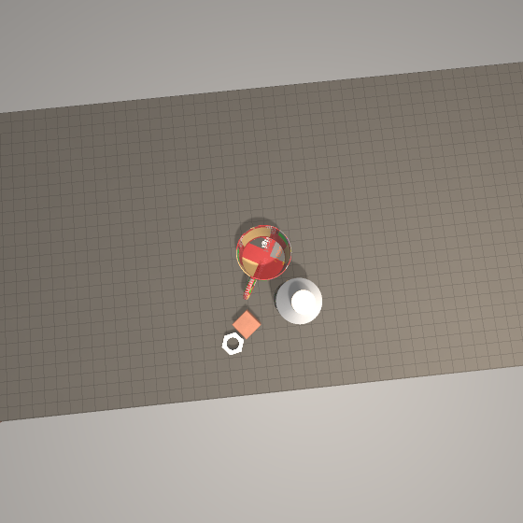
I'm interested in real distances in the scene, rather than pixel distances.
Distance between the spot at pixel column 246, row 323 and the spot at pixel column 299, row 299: 5.6in
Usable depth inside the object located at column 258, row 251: 3.4in
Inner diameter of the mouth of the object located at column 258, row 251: 3.1in
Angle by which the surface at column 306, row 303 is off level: 0 degrees
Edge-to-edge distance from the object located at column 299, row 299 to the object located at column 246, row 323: 1.4in
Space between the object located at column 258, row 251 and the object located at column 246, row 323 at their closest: 0.8in
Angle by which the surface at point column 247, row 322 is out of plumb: 90 degrees
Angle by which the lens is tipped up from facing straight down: 5 degrees
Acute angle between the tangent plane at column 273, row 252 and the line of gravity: 90 degrees
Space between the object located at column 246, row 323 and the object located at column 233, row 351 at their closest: 0.2in
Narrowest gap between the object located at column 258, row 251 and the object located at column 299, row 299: 0.5in
